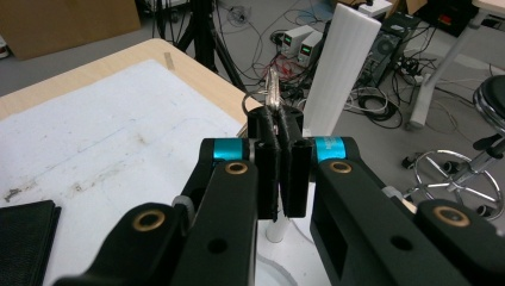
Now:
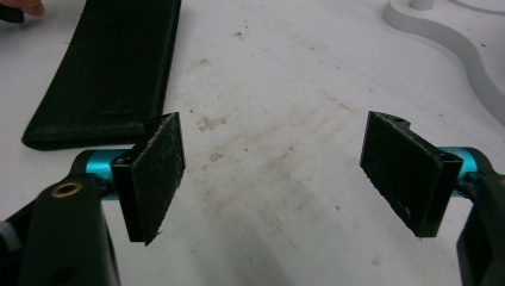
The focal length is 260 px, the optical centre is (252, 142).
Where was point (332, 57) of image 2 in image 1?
out of view
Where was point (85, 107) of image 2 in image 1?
out of view
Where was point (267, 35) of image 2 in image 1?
hidden
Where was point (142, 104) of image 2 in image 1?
out of view
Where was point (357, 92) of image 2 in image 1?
out of view
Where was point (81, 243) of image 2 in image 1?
on the gripper
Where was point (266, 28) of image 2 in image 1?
hidden
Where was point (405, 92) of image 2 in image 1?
out of view
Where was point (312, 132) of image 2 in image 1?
out of view
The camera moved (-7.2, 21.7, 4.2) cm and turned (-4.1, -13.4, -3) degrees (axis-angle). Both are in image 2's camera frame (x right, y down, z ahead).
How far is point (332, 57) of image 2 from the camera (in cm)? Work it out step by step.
Match in image 1: out of view, so can't triangulate
Estimated depth ≈ 22.7 cm
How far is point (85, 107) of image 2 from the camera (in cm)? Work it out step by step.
Match in image 1: out of view, so can't triangulate
Estimated depth ≈ 19.4 cm
